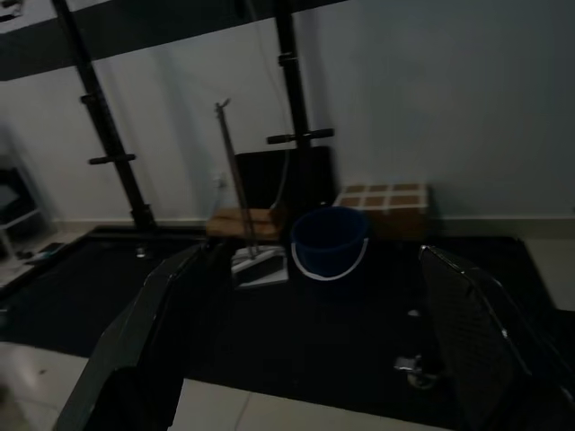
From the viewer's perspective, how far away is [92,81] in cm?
138.5

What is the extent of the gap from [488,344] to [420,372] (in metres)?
0.904

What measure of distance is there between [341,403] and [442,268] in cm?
92.0

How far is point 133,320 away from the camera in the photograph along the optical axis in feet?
0.241

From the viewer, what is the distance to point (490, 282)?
0.082 meters

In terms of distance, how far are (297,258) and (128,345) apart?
3.756 ft

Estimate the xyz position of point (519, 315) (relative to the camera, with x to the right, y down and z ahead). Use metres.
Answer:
(0.047, 0.020, 0.073)

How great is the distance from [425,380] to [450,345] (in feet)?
3.024

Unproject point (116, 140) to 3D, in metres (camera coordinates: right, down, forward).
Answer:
(-0.707, -0.306, 1.480)

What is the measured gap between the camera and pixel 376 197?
4.147ft

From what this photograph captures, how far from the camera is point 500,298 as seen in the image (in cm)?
7.6

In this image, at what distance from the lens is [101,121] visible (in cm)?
142.1

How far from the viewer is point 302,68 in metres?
1.249

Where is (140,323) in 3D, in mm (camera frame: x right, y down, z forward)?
(-30, 22, 73)

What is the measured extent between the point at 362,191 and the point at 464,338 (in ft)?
4.152

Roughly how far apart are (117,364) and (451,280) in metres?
0.076

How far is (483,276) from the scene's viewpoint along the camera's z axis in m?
0.084

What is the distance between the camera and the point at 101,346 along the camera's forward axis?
0.070 metres
